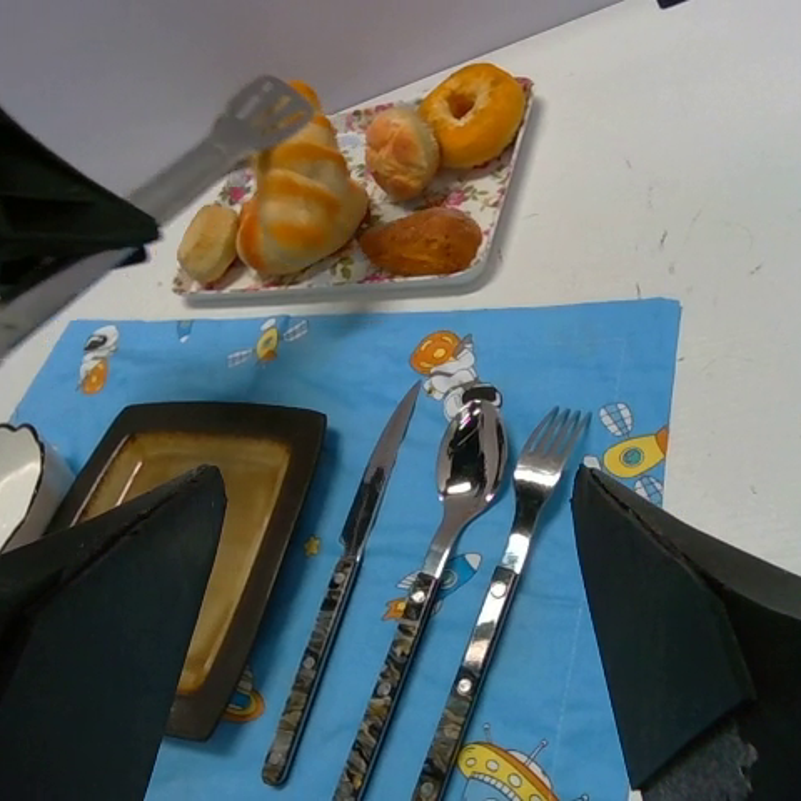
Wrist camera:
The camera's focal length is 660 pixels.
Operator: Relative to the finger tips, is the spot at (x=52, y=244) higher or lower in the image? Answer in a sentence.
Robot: In the image, the spot at (x=52, y=244) appears higher than the finger tips.
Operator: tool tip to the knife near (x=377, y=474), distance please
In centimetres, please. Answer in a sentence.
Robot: Right now, the knife near (x=377, y=474) is 24.4 cm from the gripper tips.
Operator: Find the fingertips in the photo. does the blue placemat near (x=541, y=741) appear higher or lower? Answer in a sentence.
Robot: In the photo, the blue placemat near (x=541, y=741) appears lower than the fingertips.
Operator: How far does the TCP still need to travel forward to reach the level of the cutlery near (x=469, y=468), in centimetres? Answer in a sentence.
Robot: The remaining forward travel before the fingers are even with the cutlery near (x=469, y=468) is 11.6 cm.
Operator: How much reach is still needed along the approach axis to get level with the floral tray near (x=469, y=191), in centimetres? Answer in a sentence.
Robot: Counting only the direction the gripper points, the floral tray near (x=469, y=191) is ahead of the jaw tips by 36.3 cm.
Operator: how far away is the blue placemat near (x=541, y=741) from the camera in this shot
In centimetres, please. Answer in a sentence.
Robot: The distance from the camera to the blue placemat near (x=541, y=741) comes out to 28.3 cm.
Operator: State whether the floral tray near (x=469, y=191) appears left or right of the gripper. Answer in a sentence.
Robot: Relative to my fingers, the floral tray near (x=469, y=191) is on my right.
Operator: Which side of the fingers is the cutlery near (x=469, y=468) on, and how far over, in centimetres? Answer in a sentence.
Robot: The sideways correction needed to align the end effector with the cutlery near (x=469, y=468) is 3.0 cm to the right.
